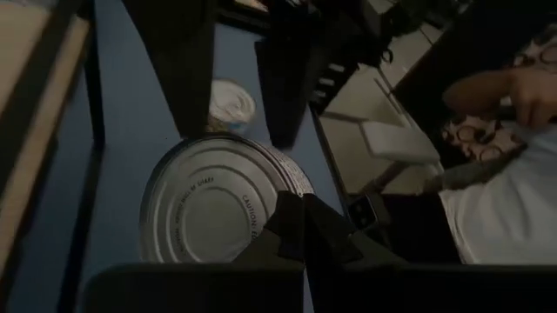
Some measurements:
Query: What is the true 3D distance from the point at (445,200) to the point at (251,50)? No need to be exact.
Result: About 553 mm.
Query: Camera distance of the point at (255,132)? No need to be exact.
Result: Approximately 416 mm.
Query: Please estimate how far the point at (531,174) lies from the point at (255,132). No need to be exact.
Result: About 498 mm apart.
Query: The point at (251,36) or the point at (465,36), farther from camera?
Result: The point at (465,36) sits farther back.
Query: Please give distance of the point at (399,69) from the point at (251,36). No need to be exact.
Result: Best guess: 2817 mm.
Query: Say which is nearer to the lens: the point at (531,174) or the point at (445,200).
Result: The point at (531,174), by the look of it.
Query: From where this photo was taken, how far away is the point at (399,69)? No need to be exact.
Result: I'd estimate 2953 mm.
